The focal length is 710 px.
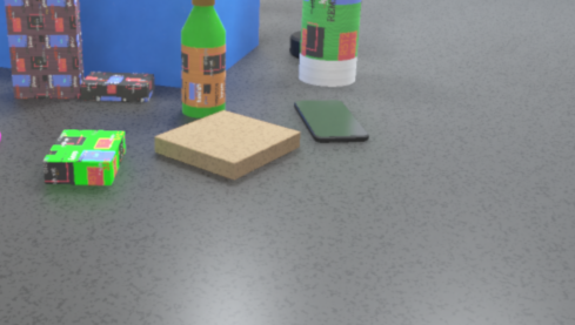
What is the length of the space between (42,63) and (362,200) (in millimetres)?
501

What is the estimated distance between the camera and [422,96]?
1.044 metres

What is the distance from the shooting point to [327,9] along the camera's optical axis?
1.028 m

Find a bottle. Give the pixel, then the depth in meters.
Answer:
(202, 59), 0.888 meters

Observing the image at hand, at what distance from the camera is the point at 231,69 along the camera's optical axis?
1.138m

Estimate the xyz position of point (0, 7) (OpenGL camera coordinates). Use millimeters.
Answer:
(-444, 240, -1062)

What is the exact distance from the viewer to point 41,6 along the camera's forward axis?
916mm

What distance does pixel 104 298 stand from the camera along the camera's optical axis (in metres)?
0.536

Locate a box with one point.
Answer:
[85, 157]

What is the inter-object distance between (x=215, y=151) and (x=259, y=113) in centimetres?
19.6

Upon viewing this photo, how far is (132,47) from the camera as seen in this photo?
3.389ft

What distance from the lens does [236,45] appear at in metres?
1.171

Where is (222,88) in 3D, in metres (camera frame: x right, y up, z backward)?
(-0.085, 0.097, -0.922)

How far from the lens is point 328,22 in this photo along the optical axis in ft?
3.395
